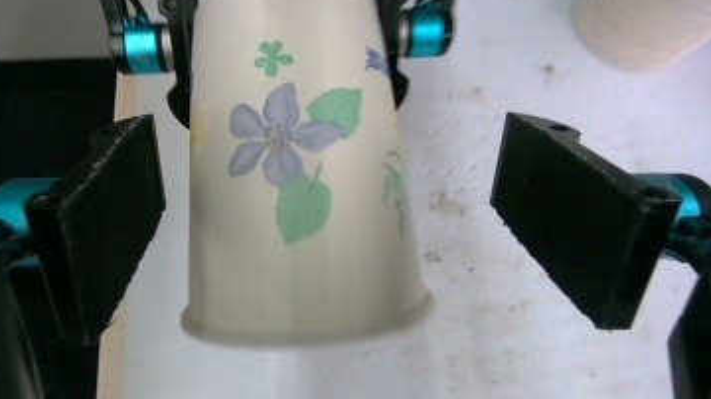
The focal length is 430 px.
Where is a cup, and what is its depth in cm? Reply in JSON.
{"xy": [295, 182], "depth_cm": 8.8}
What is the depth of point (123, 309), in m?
0.218
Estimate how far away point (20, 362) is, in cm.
4.7
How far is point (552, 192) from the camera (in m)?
0.084
